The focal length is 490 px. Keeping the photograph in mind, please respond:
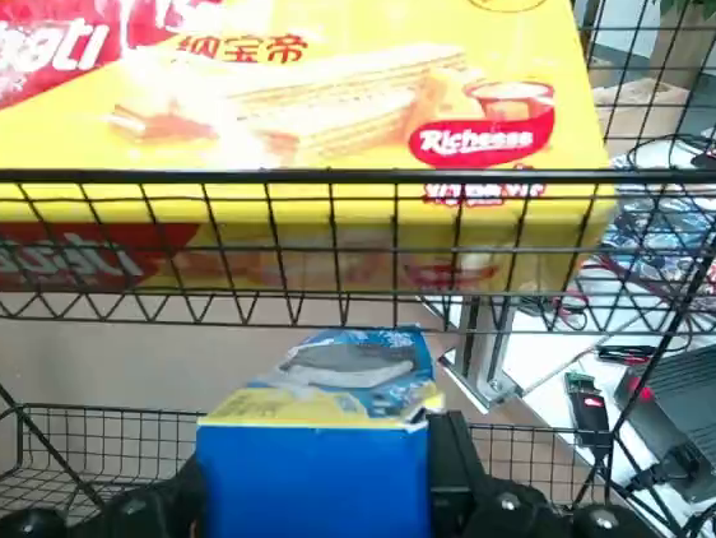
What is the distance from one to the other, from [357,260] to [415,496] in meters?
0.055

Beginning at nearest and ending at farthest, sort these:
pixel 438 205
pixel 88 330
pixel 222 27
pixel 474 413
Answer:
pixel 438 205 < pixel 222 27 < pixel 474 413 < pixel 88 330

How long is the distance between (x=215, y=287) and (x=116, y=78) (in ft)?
0.196

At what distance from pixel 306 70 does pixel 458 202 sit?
0.057 m

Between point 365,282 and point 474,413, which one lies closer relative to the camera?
point 365,282

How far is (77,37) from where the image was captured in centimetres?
13.8

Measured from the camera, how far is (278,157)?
112mm

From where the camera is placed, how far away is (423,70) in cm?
12.2

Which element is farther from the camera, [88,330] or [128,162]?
[88,330]

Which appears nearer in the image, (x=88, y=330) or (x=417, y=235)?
(x=417, y=235)

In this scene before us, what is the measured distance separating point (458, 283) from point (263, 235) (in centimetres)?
4.8

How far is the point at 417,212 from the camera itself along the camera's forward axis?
0.334 ft

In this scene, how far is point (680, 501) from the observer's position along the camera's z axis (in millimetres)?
423

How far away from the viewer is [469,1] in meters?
0.133

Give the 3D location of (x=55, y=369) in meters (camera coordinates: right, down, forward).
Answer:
(-0.349, 0.116, 0.573)

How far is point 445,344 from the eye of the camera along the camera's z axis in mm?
573

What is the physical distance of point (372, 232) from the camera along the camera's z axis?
0.345ft

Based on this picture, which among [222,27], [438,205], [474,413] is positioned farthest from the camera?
[474,413]

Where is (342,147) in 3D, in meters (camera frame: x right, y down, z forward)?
(-0.004, -0.027, 0.112)

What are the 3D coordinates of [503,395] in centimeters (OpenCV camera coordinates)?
(15.5, 13.4, 51.3)

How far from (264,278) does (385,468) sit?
0.053 m

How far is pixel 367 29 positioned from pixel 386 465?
0.110m

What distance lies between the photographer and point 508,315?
0.457 m
